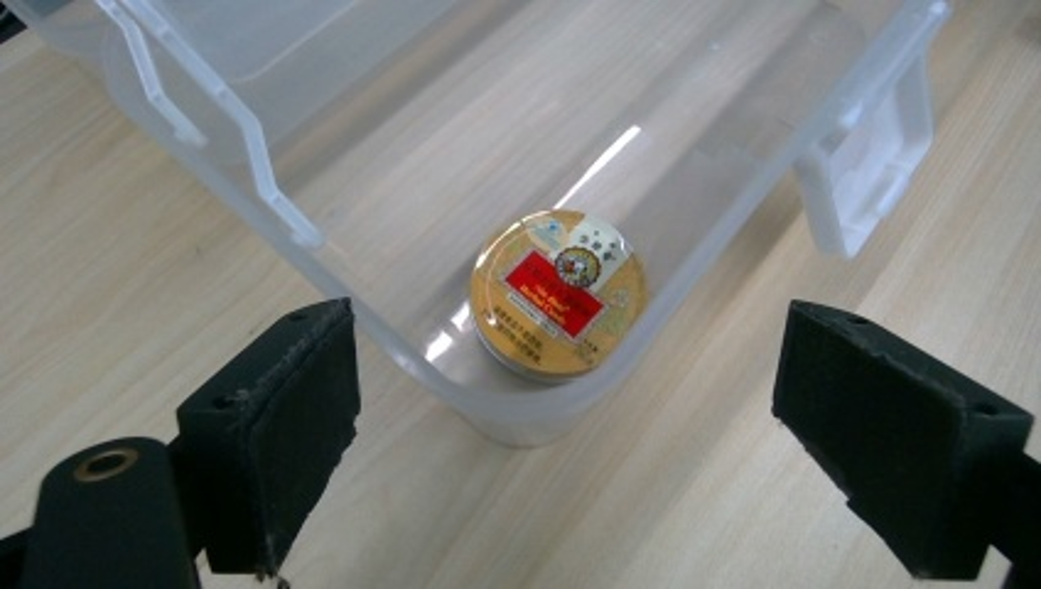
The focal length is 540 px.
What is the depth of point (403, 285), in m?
0.240
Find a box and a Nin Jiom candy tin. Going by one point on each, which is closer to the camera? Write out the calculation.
Box: pixel (389, 123), depth: about 27.7 cm
Nin Jiom candy tin: pixel (558, 288), depth: about 21.0 cm
Depths: 21.0 < 27.7
Closer to the camera: Nin Jiom candy tin
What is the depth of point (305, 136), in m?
0.275
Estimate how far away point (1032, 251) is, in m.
0.241
